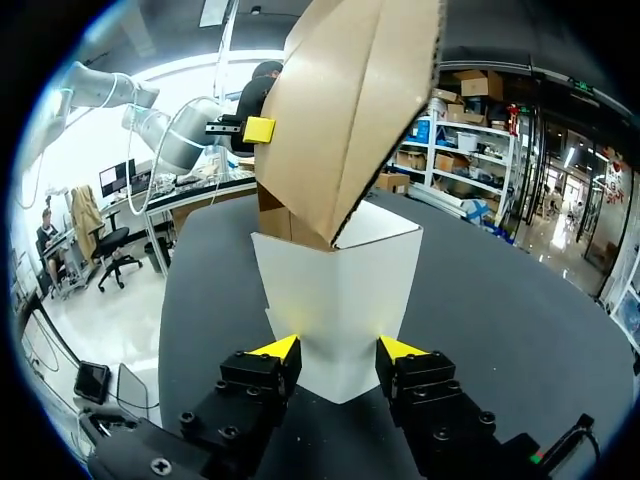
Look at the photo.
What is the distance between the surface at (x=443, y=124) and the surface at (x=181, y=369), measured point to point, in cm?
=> Close to 316.8 cm.
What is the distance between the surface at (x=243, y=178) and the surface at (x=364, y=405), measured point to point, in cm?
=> Close to 141.1 cm.
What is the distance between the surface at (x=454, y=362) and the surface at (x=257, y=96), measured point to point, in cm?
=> Close to 37.0 cm.
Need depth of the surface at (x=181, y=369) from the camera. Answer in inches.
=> The camera is 5.6 in from the surface at (x=181, y=369).
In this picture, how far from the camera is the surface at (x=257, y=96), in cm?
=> Roughly 19.2 cm from the viewpoint.
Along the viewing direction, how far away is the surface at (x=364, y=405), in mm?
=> 135 mm or so.
